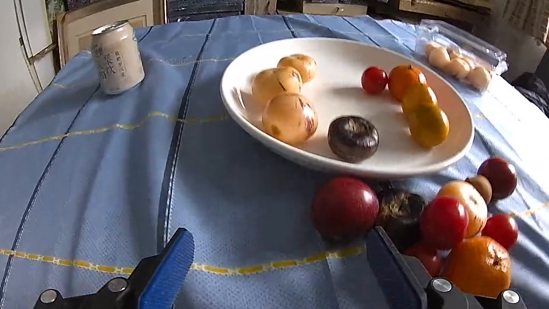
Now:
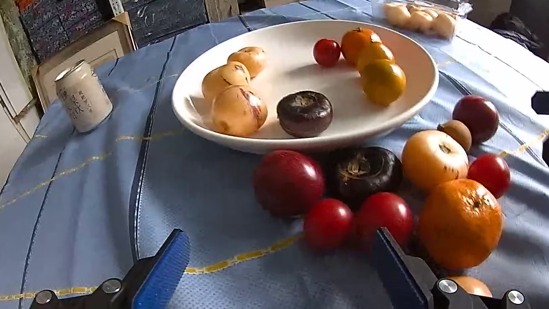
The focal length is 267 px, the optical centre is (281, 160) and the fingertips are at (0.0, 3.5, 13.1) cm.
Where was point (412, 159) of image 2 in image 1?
[447, 207]
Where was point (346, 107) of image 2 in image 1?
[389, 140]
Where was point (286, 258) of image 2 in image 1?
[320, 272]
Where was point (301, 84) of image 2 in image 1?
[348, 105]
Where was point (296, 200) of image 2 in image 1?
[346, 226]
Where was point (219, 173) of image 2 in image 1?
[258, 174]
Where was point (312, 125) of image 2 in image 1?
[361, 152]
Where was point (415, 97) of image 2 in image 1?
[455, 147]
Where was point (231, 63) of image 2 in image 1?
[289, 68]
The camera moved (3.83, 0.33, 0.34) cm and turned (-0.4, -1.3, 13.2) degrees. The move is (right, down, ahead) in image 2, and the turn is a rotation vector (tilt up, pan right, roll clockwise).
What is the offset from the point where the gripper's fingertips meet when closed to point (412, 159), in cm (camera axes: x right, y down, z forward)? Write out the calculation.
Same point in image 1: (447, 207)
Lens distortion: too large to triangulate
Estimated depth ≈ 14.2 cm
Right of the camera ≈ 7.6 cm
Down from the camera ≈ 0.0 cm
Offset = (right, down, depth) - fingertips = (7.6, 0.0, 14.2) - (0.0, 3.5, 13.1) = (7.6, -3.5, 1.1) cm
Between the fingers? no
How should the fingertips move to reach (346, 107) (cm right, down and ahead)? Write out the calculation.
Same point in image 1: (389, 140)
Lens distortion: too large to triangulate
Estimated depth ≈ 21.9 cm
Right of the camera ≈ 5.5 cm
Down from the camera ≈ -4.5 cm
Offset = (right, down, depth) - fingertips = (5.5, -4.5, 21.9) - (0.0, 3.5, 13.1) = (5.5, -8.0, 8.8) cm
Between the fingers? no
